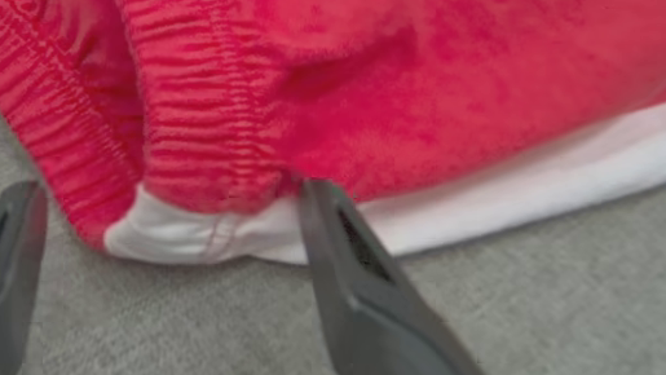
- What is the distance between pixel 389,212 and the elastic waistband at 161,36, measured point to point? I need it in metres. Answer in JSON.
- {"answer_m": 0.059}
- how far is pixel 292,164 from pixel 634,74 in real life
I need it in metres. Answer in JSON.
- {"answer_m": 0.078}
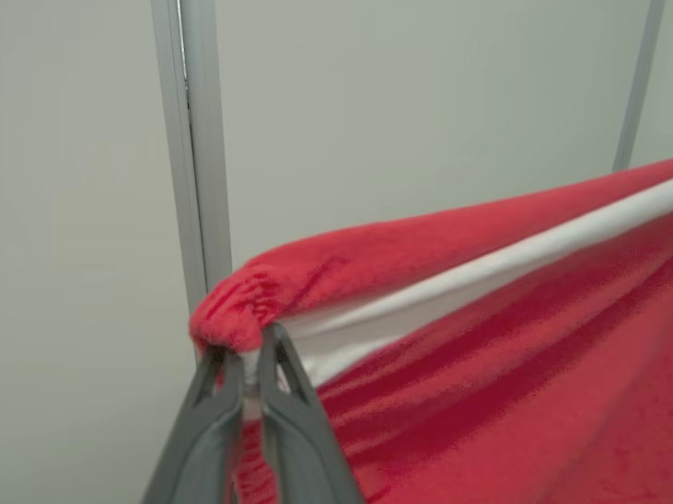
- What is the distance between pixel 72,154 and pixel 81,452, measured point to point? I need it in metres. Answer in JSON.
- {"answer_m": 0.393}
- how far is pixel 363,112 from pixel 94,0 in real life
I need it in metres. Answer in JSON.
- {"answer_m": 0.394}
